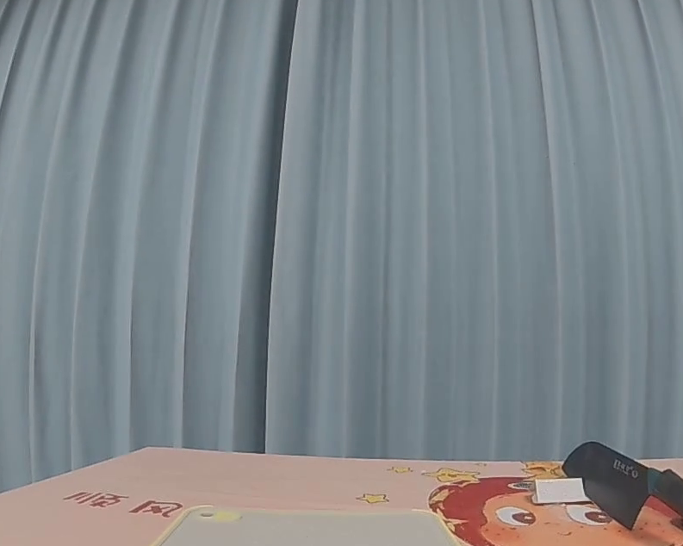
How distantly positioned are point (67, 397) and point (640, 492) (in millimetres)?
1580

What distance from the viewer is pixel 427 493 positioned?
49.1cm

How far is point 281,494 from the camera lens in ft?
1.566

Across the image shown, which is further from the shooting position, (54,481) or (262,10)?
(262,10)

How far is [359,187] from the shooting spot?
4.338ft

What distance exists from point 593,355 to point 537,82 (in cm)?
86.8

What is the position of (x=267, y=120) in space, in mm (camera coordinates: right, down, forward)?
(-228, -475, 1400)

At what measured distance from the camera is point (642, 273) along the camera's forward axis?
3.873 ft

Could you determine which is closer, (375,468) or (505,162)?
(375,468)

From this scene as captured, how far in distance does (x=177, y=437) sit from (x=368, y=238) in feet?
2.641

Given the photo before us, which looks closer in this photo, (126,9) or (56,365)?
(56,365)

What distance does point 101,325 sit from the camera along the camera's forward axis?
1381 millimetres

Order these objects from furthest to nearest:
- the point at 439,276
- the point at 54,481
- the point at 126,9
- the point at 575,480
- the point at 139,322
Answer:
the point at 126,9
the point at 139,322
the point at 439,276
the point at 54,481
the point at 575,480

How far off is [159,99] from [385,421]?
1.283m

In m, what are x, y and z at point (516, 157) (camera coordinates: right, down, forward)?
(0.511, -0.359, 1.302)

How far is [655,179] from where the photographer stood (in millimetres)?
1238

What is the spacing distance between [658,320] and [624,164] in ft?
1.602

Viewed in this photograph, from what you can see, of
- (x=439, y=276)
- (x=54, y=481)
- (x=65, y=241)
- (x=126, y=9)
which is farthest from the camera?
(x=126, y=9)

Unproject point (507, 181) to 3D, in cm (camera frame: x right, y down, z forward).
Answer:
(47.8, -28.1, 128.7)

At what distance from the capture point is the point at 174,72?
4.975 feet

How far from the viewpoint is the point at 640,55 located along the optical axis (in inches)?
52.45

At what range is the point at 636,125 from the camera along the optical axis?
4.196 feet

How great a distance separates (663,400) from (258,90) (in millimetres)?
1562
